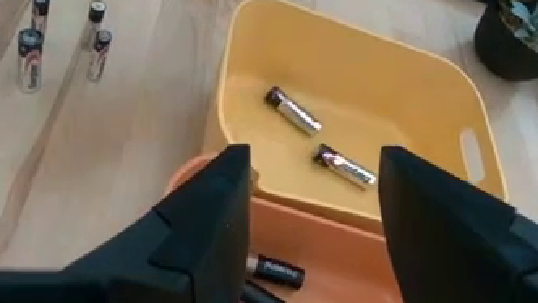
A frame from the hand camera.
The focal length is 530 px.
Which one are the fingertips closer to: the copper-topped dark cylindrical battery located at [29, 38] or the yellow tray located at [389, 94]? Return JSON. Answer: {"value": "copper-topped dark cylindrical battery"}
